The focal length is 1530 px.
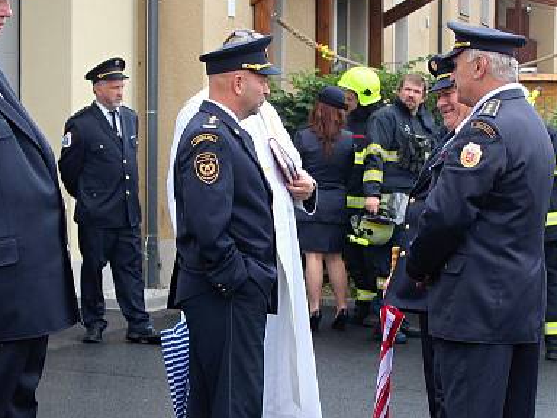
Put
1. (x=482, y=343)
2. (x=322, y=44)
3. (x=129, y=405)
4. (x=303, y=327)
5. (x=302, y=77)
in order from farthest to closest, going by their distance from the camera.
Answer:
(x=322, y=44)
(x=302, y=77)
(x=129, y=405)
(x=303, y=327)
(x=482, y=343)

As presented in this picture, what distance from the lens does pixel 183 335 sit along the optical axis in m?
6.99

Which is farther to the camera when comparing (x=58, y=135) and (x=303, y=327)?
(x=58, y=135)

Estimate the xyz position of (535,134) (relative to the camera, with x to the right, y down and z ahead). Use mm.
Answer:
(990, -286, 5952)

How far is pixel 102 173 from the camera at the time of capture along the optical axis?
38.4 feet

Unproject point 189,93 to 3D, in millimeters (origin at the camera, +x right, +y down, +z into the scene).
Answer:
(-887, -1145, 15261)

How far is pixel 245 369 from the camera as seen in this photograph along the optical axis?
20.3ft

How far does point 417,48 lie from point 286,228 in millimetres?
19272

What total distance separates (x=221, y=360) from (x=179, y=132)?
118cm

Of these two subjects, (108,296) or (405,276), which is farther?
(108,296)

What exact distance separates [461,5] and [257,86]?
23.4m

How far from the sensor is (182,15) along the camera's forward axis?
15410 mm

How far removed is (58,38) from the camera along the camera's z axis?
1384 cm

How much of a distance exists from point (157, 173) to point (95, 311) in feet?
12.0

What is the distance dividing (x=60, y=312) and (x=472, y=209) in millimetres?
1744

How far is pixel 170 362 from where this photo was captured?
6990 mm

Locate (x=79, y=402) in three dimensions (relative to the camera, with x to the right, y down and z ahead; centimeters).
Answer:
(-121, 118, 926)

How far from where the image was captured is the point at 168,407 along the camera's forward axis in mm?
9181

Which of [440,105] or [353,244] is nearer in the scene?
[440,105]

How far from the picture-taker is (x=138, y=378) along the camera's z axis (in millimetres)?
10199

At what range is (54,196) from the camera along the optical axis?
489 cm

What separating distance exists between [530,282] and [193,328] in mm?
1372

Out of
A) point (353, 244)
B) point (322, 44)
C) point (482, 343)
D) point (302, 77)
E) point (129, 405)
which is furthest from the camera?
point (322, 44)
